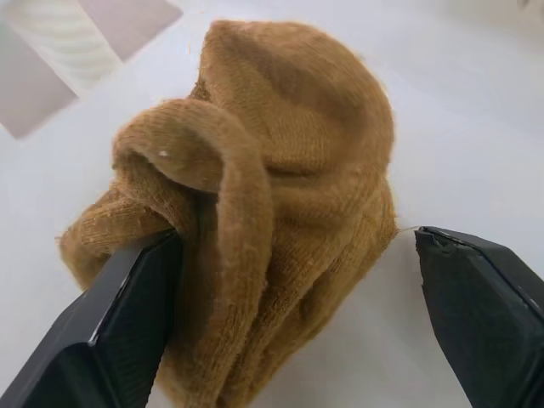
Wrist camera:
Quick one: depth of point (348, 176)? No need to be exact.
=> The camera depth at point (348, 176) is 8 centimetres.
From where this photo was taken, how far away is point (476, 320)? No need to be exact.
=> The depth of point (476, 320) is 7 centimetres.
What distance is there between point (476, 320) and point (154, 291)? No need to be exact.
=> Point (154, 291) lies at a distance from point (476, 320) of about 7 centimetres.
What depth does the camera see point (225, 145) at? No need to be exact.
=> By my estimate, point (225, 145) is 7 centimetres from the camera.
does the camera sit more than 4 centimetres from point (299, 54)
Write 1 for yes and 0 for no.
=> 1
how far apart point (348, 176) and point (201, 187)
No need to be exact.
=> The distance separating point (348, 176) and point (201, 187) is roughly 3 centimetres.
